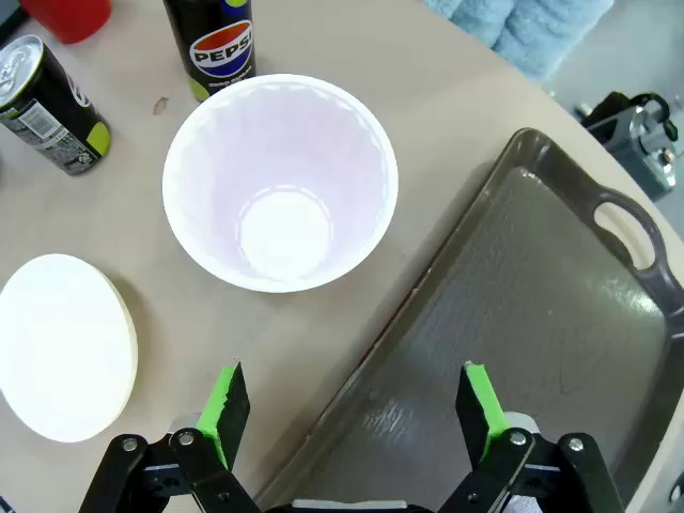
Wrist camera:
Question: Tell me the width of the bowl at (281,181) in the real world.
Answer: 9.5 centimeters

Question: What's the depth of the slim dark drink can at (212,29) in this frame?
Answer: 17.9 centimeters

